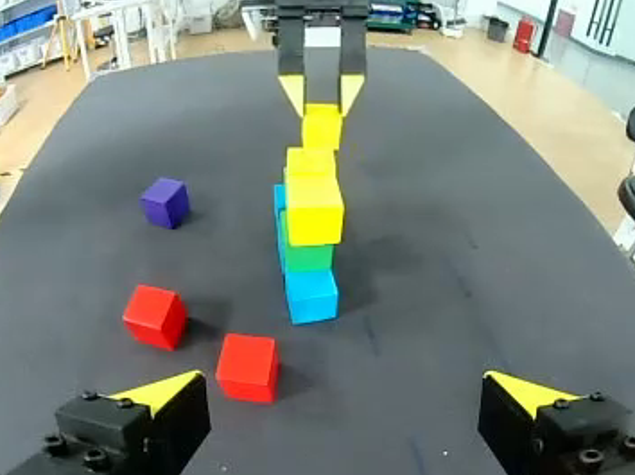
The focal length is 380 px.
> Treating the picture as a map oriented with south at the top, which is further south: the purple cube @ (164, 203) or the red cube @ (248, 361)?
the purple cube
> To place a cup beside the purple cube @ (164, 203) on the side away from the yellow cube @ (316, 208), should it go left or right of the purple cube @ (164, 203) in the image?
left
> If this photo were rotated 180 degrees, would the blue cube @ (313, 293) end up to the left or right of the purple cube @ (164, 203)?
left
> Suppose the gripper picks items starting from the bottom of the frame and working up. Which of the purple cube @ (164, 203) or the red cube @ (248, 361) does it pick second?
the purple cube
